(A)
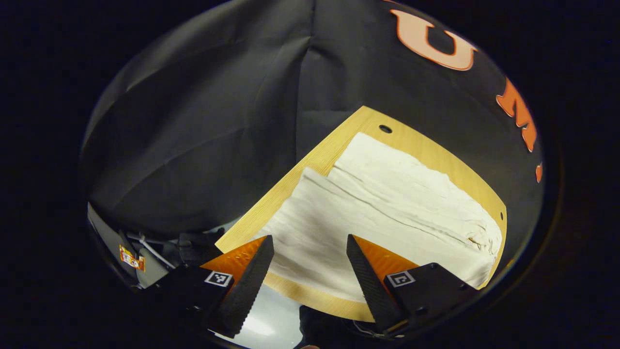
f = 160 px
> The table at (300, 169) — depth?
37.2 centimeters
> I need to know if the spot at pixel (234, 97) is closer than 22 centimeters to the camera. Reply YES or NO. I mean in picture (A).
NO
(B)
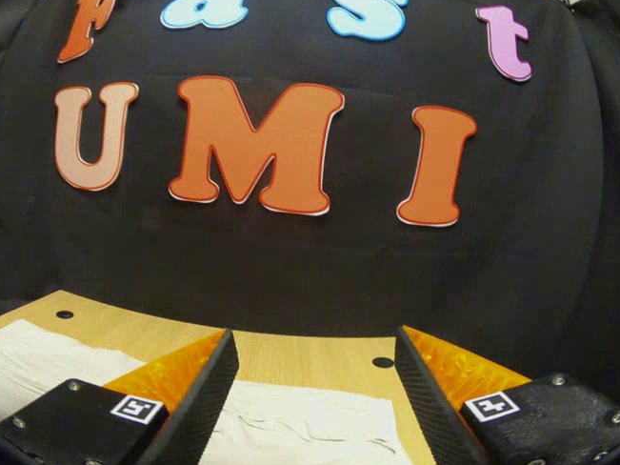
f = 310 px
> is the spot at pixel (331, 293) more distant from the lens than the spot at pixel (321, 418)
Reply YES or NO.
YES
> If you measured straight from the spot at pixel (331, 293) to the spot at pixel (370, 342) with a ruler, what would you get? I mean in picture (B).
20.2 centimeters
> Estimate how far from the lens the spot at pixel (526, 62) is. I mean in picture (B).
58.3 centimeters
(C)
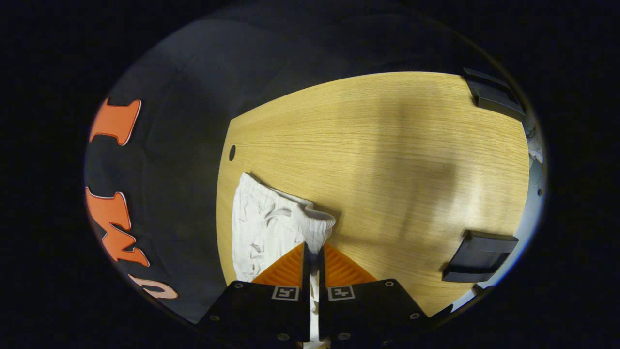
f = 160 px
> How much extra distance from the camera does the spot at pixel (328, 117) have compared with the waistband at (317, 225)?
6.7 centimeters
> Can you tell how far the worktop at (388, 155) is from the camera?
14.2 centimeters
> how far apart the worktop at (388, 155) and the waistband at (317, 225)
10.4 centimeters
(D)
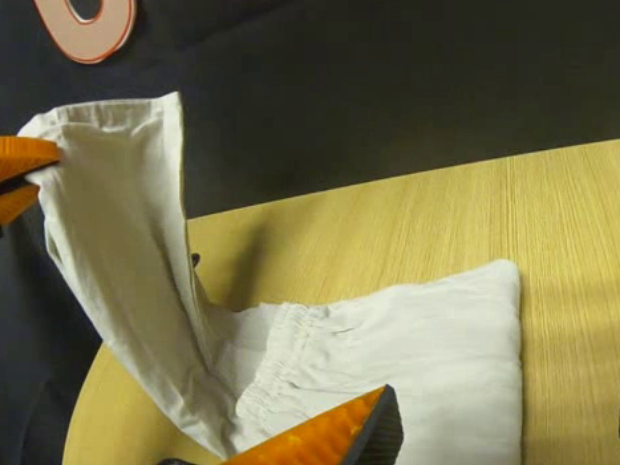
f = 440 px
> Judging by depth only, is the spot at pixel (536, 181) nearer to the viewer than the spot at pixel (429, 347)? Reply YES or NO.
NO
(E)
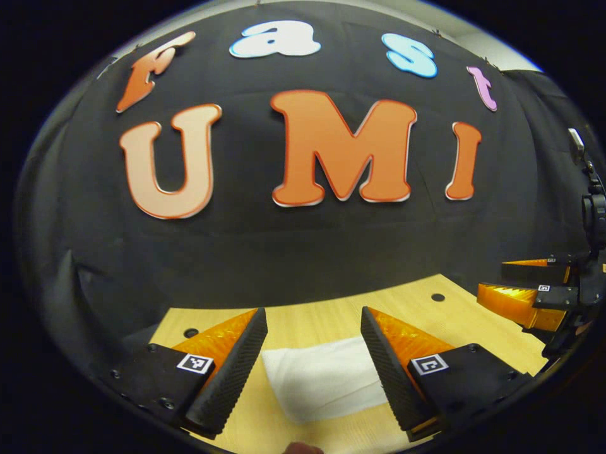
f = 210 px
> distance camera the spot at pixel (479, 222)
45.5 centimeters
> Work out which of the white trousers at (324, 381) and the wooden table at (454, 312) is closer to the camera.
the white trousers
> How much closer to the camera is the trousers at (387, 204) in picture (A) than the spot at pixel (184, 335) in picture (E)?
5.1 centimeters
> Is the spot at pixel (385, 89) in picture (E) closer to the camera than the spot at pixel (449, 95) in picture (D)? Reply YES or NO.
YES
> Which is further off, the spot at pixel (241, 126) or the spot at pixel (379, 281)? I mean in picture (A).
the spot at pixel (241, 126)
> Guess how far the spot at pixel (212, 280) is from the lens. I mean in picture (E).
45.4 centimeters
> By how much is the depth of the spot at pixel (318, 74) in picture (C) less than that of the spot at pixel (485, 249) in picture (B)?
22.1 centimeters
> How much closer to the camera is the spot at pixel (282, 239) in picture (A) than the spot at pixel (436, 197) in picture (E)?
18.2 centimeters
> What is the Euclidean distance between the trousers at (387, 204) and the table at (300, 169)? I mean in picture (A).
22.7 centimeters
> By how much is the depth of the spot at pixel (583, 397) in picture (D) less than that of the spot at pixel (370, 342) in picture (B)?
52.8 centimeters
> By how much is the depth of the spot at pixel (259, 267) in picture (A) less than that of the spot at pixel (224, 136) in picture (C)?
44.9 centimeters
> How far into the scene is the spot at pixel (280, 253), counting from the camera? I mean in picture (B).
72.8 centimeters
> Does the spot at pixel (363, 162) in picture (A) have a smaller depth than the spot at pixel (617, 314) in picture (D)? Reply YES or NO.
NO
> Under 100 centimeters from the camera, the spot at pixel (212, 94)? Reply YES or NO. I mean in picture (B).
YES
